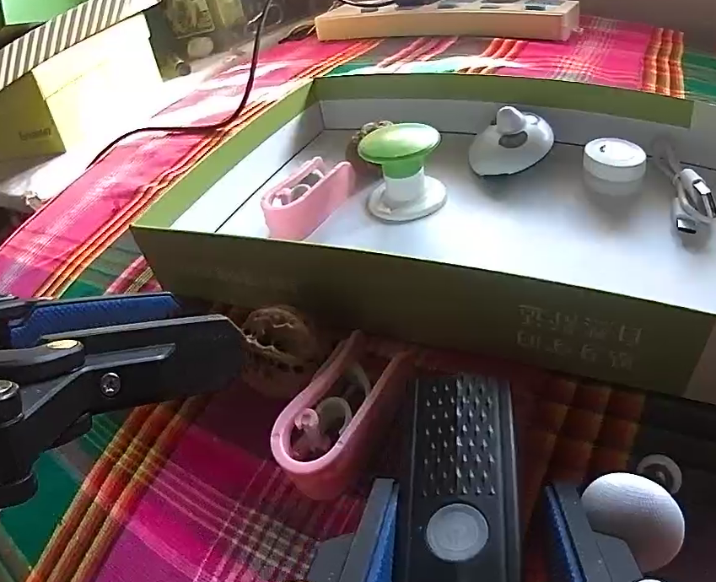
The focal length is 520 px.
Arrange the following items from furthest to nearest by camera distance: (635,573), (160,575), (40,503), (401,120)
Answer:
(401,120), (40,503), (160,575), (635,573)

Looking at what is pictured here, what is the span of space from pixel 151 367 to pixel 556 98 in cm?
20.9

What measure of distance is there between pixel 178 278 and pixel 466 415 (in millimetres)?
139

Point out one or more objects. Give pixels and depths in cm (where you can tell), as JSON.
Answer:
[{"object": "pink clip", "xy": [329, 432], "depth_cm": 13.7}, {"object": "power strip", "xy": [447, 20], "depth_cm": 42.4}, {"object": "walnut", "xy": [287, 339], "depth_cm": 14.7}, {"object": "round button", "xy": [456, 532], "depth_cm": 9.0}, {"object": "small white disc", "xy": [660, 474]}]

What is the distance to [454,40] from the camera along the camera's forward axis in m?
0.42

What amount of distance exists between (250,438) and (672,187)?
0.20 metres

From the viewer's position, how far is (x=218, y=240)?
0.17 meters

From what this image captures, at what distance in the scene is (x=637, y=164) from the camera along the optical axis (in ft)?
0.60

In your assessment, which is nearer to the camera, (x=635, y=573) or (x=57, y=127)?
(x=635, y=573)

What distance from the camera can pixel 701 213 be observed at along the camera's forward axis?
0.550ft

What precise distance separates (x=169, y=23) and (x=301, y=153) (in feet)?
1.62

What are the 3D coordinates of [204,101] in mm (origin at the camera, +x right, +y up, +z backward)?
(-137, 164, -416)

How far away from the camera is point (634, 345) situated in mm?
120

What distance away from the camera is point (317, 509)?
0.428 feet

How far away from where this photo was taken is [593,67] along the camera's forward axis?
32.5cm

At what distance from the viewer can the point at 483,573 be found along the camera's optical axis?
0.08 m

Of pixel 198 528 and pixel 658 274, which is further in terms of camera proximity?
pixel 658 274

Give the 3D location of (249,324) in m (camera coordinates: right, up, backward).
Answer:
(-0.033, -0.009, -0.152)
